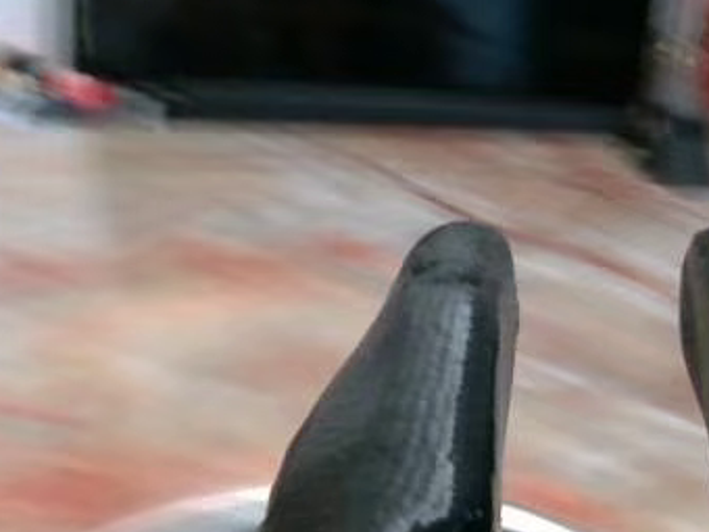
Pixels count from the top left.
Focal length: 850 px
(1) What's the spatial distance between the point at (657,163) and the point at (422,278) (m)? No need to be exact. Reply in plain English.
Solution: 0.71 m
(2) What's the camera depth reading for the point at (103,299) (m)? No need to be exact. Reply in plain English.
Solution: It's roughly 0.45 m from the lens.
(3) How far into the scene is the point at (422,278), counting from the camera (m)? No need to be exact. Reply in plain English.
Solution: 0.08 m from the camera.
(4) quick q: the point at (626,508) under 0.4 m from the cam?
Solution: Yes
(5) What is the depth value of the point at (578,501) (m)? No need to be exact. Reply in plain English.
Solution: It's about 0.28 m away.
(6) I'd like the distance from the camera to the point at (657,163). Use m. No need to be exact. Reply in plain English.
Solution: Maybe 0.73 m.
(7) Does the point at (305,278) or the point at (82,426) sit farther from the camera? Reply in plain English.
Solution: The point at (305,278) is further away.
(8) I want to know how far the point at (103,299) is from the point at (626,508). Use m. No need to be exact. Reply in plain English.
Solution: About 0.28 m apart.
